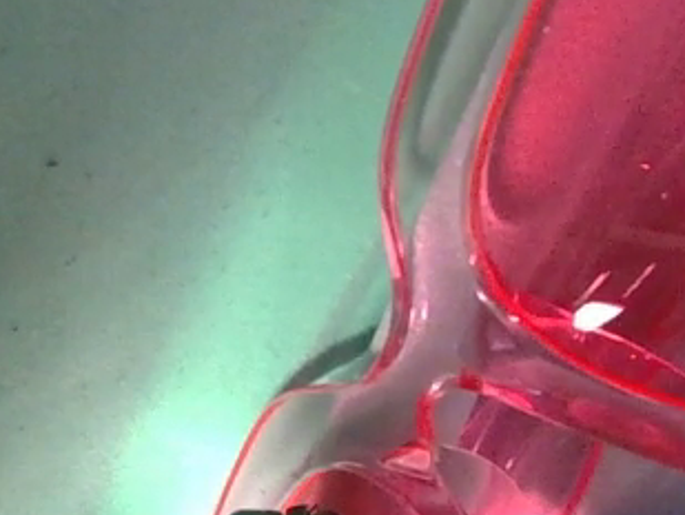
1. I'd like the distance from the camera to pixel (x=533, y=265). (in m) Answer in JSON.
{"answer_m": 0.100}
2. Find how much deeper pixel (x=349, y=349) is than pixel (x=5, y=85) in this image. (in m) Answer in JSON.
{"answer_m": 0.055}
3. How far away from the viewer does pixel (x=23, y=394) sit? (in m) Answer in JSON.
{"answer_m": 0.083}
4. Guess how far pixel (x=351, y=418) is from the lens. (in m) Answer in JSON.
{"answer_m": 0.117}
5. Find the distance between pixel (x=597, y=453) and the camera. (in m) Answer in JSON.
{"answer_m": 0.099}
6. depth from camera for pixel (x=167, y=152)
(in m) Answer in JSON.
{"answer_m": 0.082}
